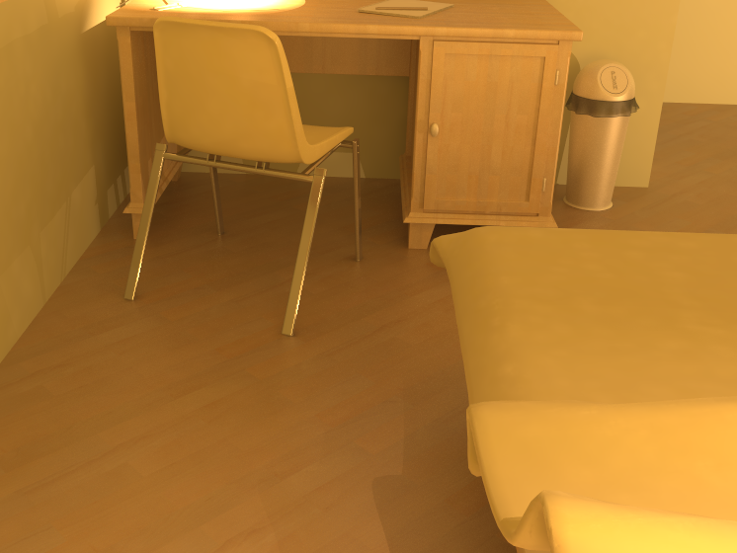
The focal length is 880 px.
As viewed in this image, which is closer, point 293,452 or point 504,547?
point 504,547

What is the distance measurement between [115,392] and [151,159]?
1.07 meters

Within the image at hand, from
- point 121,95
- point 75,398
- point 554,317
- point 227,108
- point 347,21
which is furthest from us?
point 121,95

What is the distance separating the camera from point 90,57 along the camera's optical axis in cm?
273

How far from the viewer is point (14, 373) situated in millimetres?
2115

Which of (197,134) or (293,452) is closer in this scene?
(293,452)

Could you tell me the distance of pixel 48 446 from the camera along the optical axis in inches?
73.5

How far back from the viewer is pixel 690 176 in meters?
3.62

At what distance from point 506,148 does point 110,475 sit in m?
1.55

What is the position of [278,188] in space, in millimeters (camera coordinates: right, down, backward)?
(-346, -339, -3340)

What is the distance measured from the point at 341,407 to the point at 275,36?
903mm

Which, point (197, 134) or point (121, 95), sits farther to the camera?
point (121, 95)

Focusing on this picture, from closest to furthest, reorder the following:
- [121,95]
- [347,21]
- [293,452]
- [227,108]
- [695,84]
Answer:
1. [293,452]
2. [227,108]
3. [347,21]
4. [121,95]
5. [695,84]

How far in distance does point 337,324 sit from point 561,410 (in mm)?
1228

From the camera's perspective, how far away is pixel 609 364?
1.42m

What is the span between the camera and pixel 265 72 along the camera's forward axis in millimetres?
2172

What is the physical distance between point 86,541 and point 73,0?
64.8 inches

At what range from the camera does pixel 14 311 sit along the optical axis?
87.7 inches

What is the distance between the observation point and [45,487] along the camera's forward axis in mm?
1749

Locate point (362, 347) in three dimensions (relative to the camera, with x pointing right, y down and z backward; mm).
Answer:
(-17, 183, -2284)

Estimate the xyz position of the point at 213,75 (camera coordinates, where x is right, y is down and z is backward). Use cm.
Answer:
(-39, -51, -222)

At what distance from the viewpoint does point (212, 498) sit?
1.74 meters

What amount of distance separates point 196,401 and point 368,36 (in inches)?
47.3
